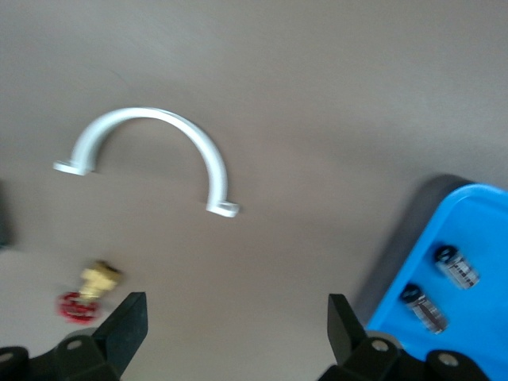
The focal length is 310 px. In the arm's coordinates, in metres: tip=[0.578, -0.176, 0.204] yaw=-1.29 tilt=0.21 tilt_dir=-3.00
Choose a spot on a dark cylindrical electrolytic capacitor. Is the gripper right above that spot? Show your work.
Dark cylindrical electrolytic capacitor: pixel (450, 261)
Going straight down, the gripper lands at: (252, 195)
Error right in the picture ≈ 0.223 m
Error up in the picture ≈ -0.072 m
Picture right, in the arm's axes = (cos(yaw), sin(yaw)) = (cos(-1.29), sin(-1.29)) = (0.277, -0.961)
Picture up, in the arm's axes = (-sin(yaw), cos(yaw)) = (0.961, 0.277)
Move = error right × picture right + error up × picture up = 0.223 × (0.277, -0.961) + (-0.072) × (0.961, 0.277) = (-0.007, -0.234) m
New position = tip + move = (0.578, -0.176) + (-0.007, -0.234) = (0.571, -0.410) m
Distance to move = √((-0.007)² + (-0.234)²) = 0.234 m
Lined up (within 0.02 m)? 0.234 ≥ 0.02, so no
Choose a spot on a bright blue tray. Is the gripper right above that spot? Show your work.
Bright blue tray: pixel (470, 220)
Going straight down, the gripper lands at: (252, 195)
Error right in the picture ≈ 0.255 m
Error up in the picture ≈ -0.032 m
Picture right, in the arm's axes = (cos(yaw), sin(yaw)) = (cos(-1.29), sin(-1.29)) = (0.277, -0.961)
Picture up, in the arm's axes = (-sin(yaw), cos(yaw)) = (0.961, 0.277)
Move = error right × picture right + error up × picture up = 0.255 × (0.277, -0.961) + (-0.032) × (0.961, 0.277) = (0.040, -0.254) m
New position = tip + move = (0.578, -0.176) + (0.040, -0.254) = (0.618, -0.430) m
Distance to move = √(0.040² + (-0.254)²) = 0.257 m
Lined up (within 0.02 m)? 0.257 ≥ 0.02, so no
